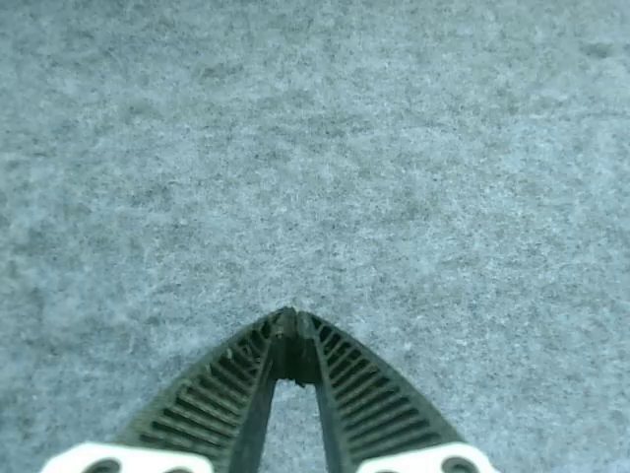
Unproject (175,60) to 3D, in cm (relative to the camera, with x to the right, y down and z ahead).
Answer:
(-6.6, -7.7, 19.4)

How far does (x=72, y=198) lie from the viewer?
169mm

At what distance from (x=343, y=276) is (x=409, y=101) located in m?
0.085

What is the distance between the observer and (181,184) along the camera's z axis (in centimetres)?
17.3

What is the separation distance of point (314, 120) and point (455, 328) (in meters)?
0.101

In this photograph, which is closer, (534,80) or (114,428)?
(114,428)

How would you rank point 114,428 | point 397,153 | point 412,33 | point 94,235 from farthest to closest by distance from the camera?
point 412,33 → point 397,153 → point 94,235 → point 114,428

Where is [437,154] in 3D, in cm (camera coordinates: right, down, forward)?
(4.6, -3.4, 18.5)

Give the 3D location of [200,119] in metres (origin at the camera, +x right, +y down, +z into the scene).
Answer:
(-0.052, -0.048, 0.184)

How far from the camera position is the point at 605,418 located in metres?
0.150

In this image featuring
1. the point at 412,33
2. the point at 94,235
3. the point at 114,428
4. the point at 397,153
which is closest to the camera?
the point at 114,428

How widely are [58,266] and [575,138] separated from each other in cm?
21.2

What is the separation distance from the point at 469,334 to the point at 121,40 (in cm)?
19.0

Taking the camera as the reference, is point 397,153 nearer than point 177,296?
No

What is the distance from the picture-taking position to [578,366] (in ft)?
0.513

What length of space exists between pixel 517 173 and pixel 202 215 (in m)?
0.128

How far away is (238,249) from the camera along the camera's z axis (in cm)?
16.5

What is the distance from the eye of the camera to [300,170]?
0.585 feet

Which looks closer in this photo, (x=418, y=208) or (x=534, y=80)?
(x=418, y=208)

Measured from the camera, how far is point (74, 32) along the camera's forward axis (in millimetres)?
197

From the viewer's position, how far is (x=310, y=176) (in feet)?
0.583

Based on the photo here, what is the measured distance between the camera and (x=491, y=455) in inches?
5.70

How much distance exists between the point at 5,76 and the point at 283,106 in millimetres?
118
